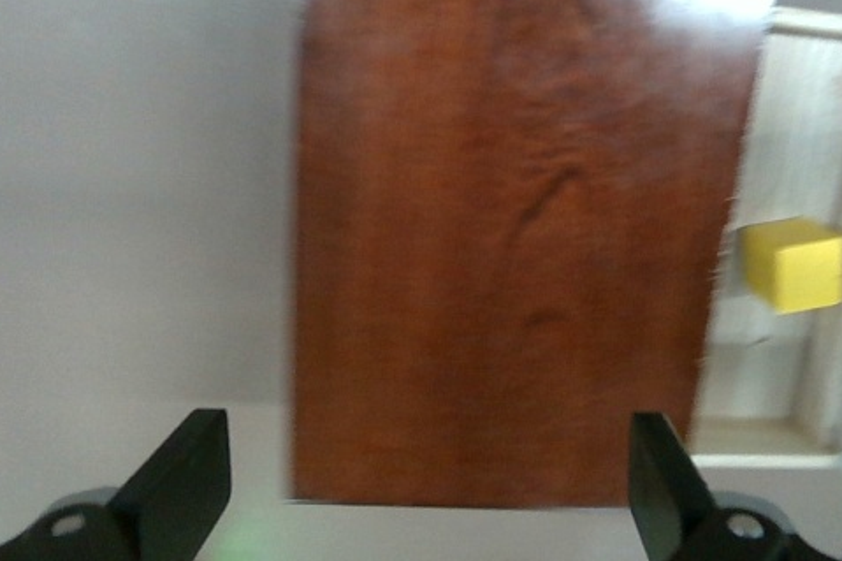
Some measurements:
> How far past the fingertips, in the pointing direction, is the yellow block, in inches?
about 11.6 in
